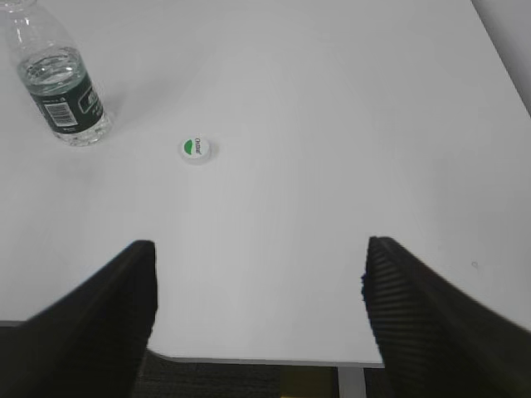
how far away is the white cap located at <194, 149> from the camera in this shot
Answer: 16.9 in
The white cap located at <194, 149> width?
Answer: 1.3 in
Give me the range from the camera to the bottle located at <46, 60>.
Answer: 14.2 in
